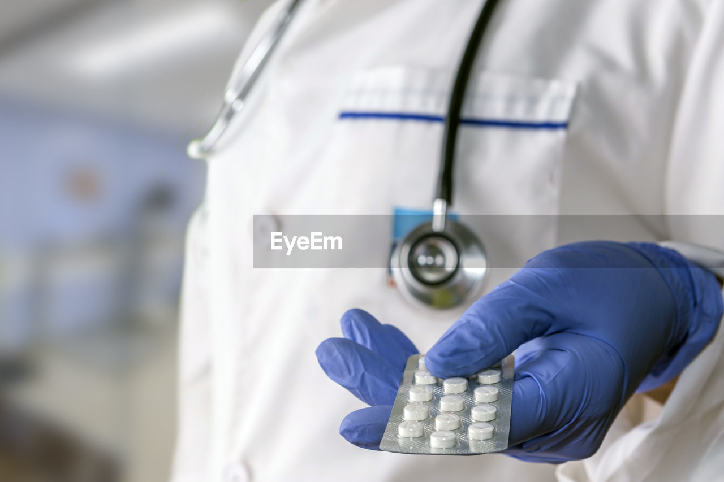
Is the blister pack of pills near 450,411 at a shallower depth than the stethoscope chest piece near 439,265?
yep

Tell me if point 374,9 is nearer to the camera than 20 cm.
nope

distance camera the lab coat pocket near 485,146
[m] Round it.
0.40

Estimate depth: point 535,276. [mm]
329

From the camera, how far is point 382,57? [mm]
420

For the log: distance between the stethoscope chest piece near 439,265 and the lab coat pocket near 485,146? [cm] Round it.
7

